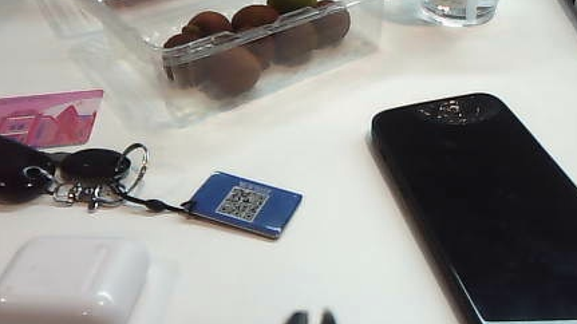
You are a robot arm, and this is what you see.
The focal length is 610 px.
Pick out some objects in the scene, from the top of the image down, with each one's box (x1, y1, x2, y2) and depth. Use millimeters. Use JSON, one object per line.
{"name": "brown fruit", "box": [312, 0, 351, 48], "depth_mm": 379}
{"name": "brown fruit", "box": [232, 4, 280, 32], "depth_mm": 398}
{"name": "brown fruit", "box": [182, 11, 233, 36], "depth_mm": 398}
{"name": "brown fruit", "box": [274, 23, 317, 64], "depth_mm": 367}
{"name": "brown fruit", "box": [163, 32, 199, 87], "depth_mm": 331}
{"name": "brown fruit", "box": [199, 47, 261, 96], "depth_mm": 347}
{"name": "black car key", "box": [59, 149, 131, 185], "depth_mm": 312}
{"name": "blue key tag", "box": [182, 171, 301, 238], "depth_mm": 293}

